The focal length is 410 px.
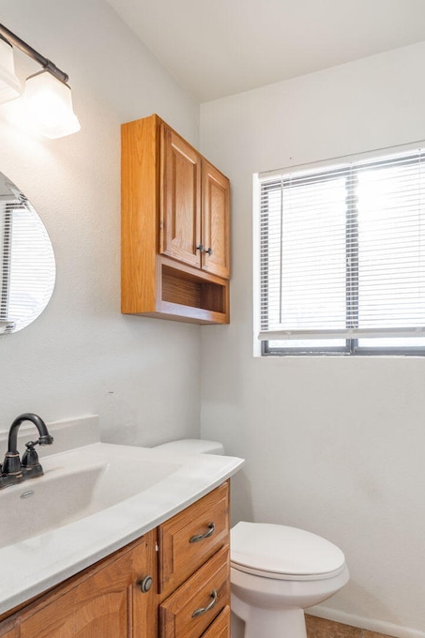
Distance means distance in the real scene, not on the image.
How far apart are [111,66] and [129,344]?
107 centimetres

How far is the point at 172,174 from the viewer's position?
1.68 m

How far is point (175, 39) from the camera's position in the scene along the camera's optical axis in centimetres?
191

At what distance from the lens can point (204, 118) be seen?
2.35 m

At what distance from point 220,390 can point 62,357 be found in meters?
0.96

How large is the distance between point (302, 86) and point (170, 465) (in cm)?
188

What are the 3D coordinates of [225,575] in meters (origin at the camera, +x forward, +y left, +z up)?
(1.16, -0.04, -0.78)

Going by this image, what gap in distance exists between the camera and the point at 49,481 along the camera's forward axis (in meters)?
1.10

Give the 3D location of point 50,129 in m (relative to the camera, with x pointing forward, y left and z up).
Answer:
(1.35, 0.49, 0.57)

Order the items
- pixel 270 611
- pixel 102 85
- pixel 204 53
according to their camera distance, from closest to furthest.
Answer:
pixel 270 611, pixel 102 85, pixel 204 53

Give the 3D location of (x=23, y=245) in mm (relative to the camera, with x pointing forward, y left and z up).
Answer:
(1288, 551, 209)

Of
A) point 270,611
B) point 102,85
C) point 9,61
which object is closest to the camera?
point 9,61

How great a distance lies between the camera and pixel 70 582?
0.68 metres

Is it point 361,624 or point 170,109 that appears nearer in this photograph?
point 361,624

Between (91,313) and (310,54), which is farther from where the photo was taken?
(310,54)

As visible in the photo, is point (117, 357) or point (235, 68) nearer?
point (117, 357)

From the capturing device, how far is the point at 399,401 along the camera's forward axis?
1.71 m

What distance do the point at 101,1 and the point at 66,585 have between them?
1.93 m

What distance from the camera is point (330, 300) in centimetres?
194

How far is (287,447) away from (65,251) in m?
1.30

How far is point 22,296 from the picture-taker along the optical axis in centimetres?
127

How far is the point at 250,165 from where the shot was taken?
7.15 ft

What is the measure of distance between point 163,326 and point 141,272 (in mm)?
390
